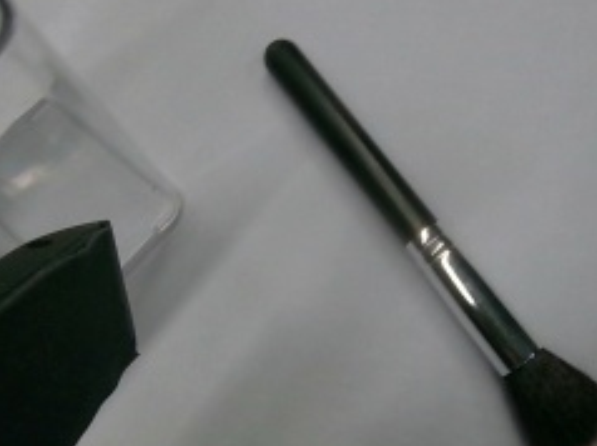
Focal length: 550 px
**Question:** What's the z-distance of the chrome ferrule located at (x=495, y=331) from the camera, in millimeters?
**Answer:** 156 millimeters

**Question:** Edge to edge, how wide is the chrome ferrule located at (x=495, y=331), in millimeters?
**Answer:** 13 millimeters

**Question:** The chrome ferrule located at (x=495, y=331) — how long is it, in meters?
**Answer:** 0.047 meters

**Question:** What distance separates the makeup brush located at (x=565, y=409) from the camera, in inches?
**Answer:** 6.1 inches

